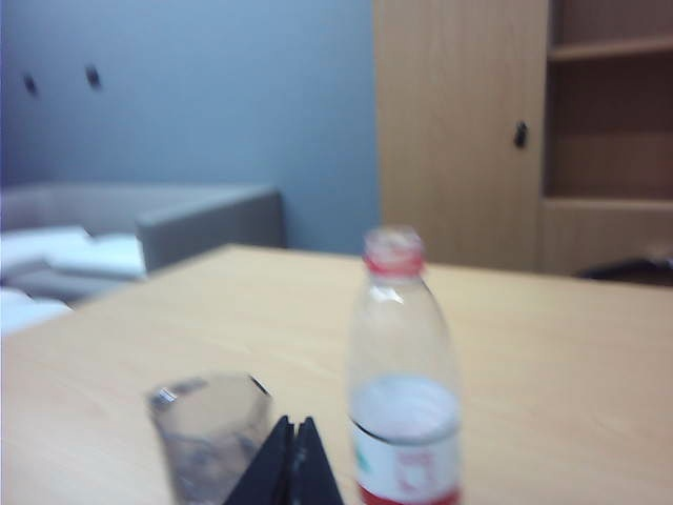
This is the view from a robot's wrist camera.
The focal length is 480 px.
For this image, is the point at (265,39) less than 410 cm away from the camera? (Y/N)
Y

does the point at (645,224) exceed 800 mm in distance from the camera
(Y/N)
Y

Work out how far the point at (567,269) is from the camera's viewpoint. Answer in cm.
136.8 cm.

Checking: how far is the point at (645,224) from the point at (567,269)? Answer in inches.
The distance is about 8.9 in.

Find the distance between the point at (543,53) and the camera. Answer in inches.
49.4 in.

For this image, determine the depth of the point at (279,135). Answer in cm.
Somewhere near 217.8 cm.

